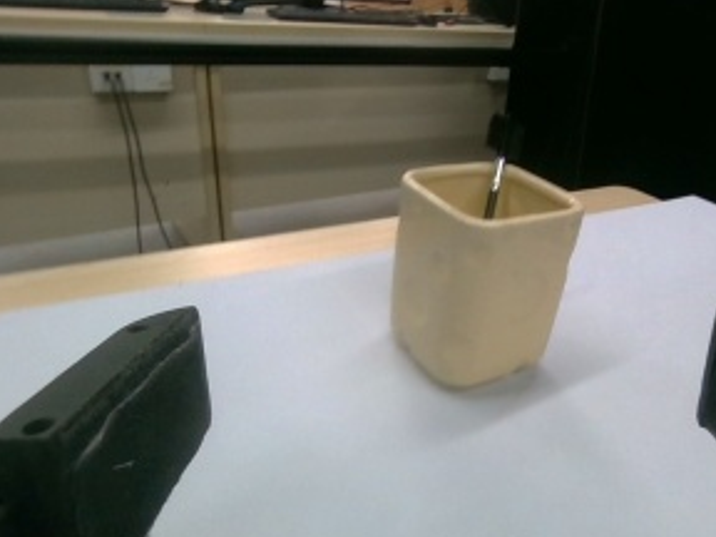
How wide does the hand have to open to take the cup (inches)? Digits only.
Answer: 3.8
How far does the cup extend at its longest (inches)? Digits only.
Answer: 5.3
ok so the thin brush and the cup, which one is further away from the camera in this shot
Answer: thin brush
